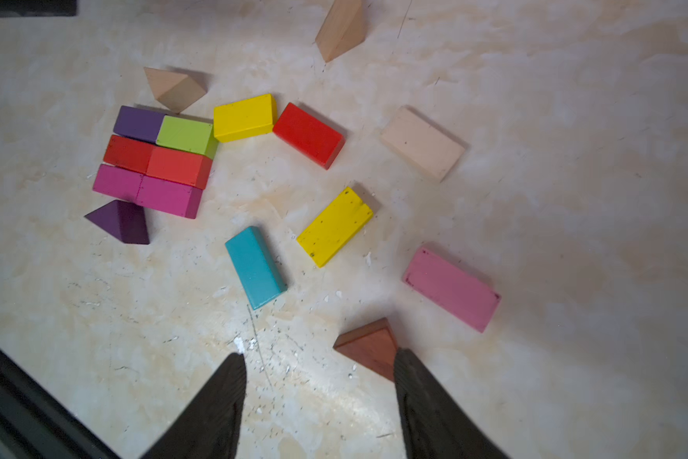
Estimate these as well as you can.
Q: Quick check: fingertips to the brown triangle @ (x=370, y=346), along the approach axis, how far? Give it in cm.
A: About 6.3 cm.
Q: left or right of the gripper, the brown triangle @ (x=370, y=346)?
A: Right.
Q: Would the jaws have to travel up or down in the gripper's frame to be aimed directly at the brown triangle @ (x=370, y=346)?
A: Down.
